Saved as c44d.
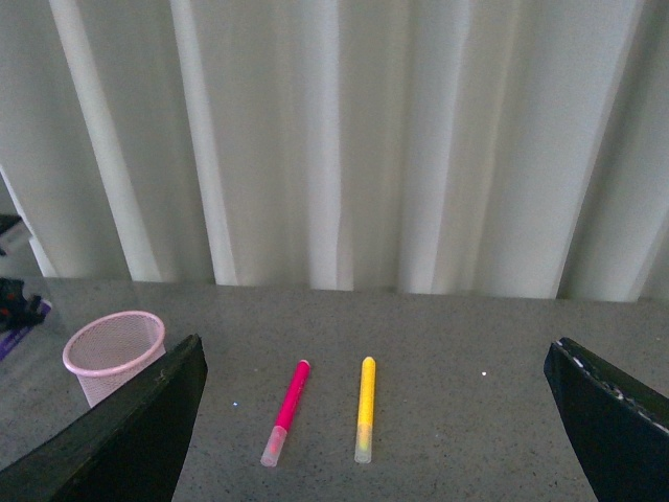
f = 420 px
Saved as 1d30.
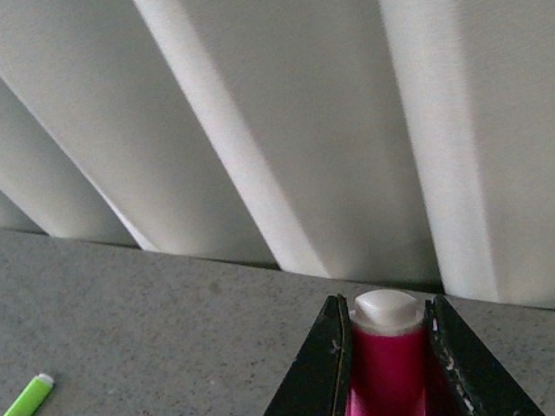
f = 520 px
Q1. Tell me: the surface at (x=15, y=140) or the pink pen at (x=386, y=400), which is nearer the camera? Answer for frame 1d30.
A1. The pink pen at (x=386, y=400)

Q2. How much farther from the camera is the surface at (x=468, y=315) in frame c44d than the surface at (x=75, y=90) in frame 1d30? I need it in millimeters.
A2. 204 millimetres

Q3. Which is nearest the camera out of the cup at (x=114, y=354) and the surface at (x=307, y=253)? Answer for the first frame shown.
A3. The cup at (x=114, y=354)

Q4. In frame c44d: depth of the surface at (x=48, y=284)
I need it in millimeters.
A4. Around 666 millimetres

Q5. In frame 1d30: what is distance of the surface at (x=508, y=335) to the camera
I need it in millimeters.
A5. Around 307 millimetres

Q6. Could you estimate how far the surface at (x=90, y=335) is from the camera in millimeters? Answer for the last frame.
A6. Around 455 millimetres

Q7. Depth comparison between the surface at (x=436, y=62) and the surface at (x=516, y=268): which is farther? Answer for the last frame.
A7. The surface at (x=516, y=268)

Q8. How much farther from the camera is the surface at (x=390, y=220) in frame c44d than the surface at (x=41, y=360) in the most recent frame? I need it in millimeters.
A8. 178 millimetres

